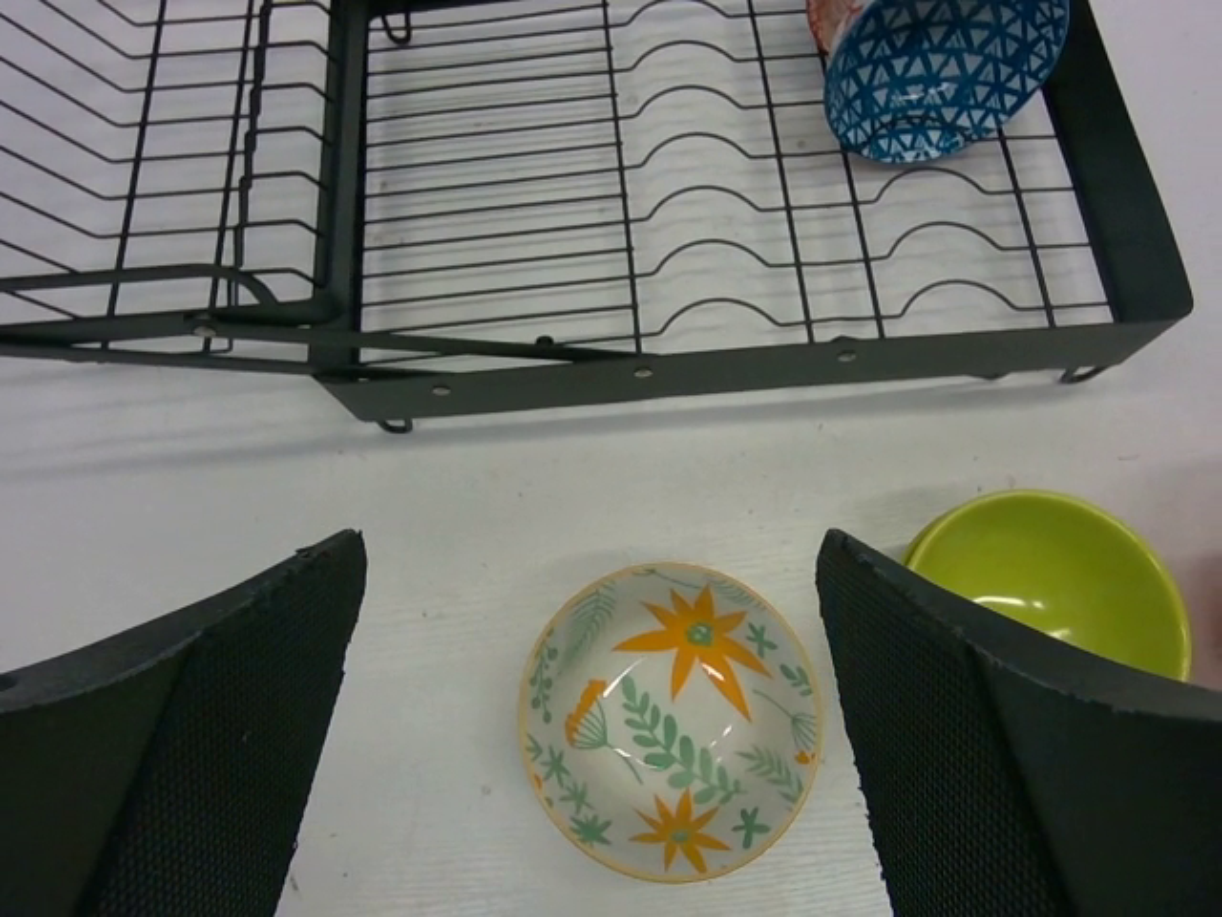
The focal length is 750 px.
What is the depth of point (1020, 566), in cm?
34.1
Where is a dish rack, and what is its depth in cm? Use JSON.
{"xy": [434, 209], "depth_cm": 43.8}
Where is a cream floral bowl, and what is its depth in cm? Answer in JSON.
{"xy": [673, 730], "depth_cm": 34.0}
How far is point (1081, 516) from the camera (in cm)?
31.7
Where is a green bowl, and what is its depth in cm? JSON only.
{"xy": [1041, 558], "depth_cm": 33.6}
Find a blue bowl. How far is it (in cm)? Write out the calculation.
Location: (927, 75)
Edges: (827, 82), (1043, 82)
Size in pixels = 1043 - 827 = 216 px
True size ≈ 11.5 cm
Depth = focal length * true size / size in pixels = 750 * 11.5 / 216 = 39.9 cm
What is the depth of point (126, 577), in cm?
39.0
